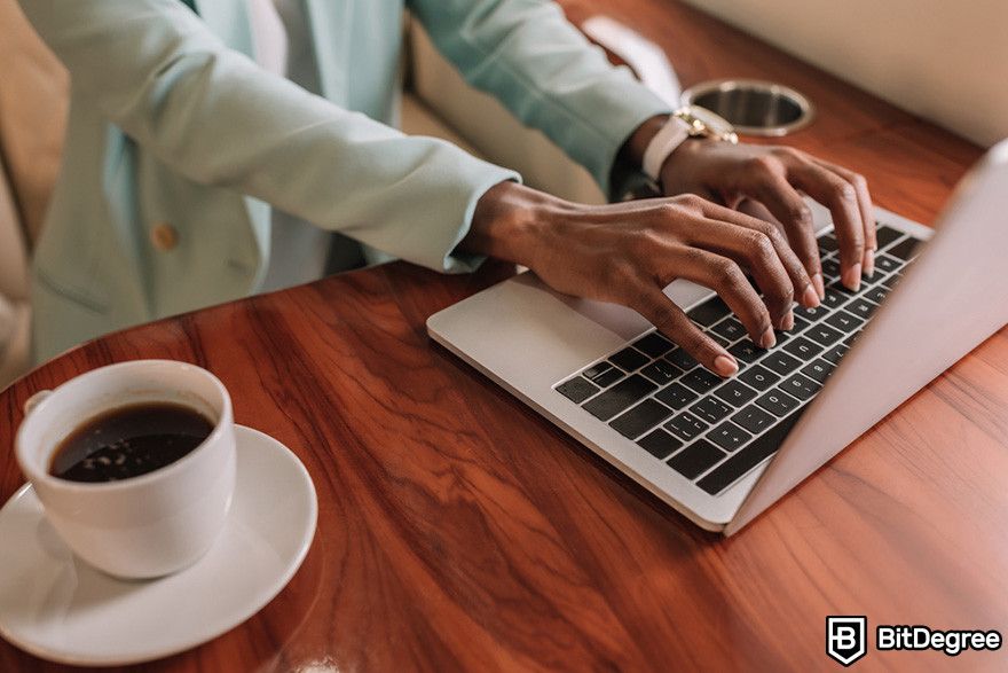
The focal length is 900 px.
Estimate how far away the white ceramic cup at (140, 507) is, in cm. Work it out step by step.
Edges: (16, 458), (237, 458)
True size ≈ 11.5 cm
Size in the image = 237 - 16 = 221 px
Depth = focal length · true size / size in the image = 900 · 11.5 / 221 = 46.8 cm
